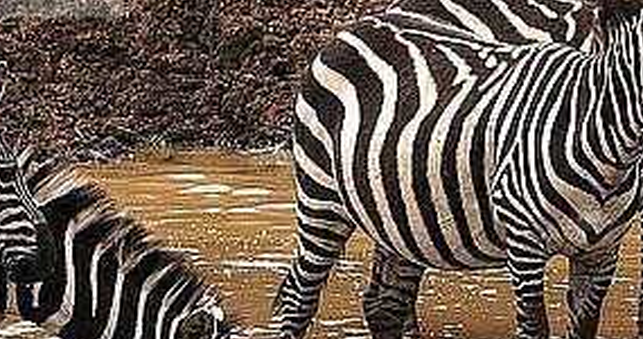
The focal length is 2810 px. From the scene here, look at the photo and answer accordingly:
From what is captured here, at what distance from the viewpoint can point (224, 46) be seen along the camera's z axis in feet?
72.3

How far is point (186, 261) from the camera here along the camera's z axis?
1006 centimetres

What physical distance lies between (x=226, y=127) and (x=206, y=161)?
119 cm

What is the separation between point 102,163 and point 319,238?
702 centimetres

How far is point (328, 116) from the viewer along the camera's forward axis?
43.2ft

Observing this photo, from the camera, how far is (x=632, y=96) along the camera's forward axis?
38.7ft

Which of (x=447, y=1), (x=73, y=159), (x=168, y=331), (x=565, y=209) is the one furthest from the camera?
(x=73, y=159)

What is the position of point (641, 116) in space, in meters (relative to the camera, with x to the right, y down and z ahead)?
(1.34, -0.22, 11.75)

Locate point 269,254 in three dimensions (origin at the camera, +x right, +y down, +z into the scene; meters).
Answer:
(-0.30, 0.49, 16.30)

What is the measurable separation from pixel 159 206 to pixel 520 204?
629cm

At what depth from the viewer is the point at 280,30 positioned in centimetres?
2195

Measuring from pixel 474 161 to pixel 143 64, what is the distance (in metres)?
9.99

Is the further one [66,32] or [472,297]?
[66,32]

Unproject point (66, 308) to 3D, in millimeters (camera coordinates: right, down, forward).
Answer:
(-894, 488, 9927)

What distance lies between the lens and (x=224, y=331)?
9.89 m

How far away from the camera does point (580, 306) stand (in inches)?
478

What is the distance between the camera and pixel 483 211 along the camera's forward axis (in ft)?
40.4

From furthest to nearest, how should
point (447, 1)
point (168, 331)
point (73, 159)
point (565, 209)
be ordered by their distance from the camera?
point (73, 159)
point (447, 1)
point (565, 209)
point (168, 331)

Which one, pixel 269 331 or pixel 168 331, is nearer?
pixel 168 331

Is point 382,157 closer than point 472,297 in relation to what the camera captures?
Yes

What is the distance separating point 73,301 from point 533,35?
4.49 metres

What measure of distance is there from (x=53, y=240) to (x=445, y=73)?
3.59m

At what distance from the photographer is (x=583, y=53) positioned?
12.3 m
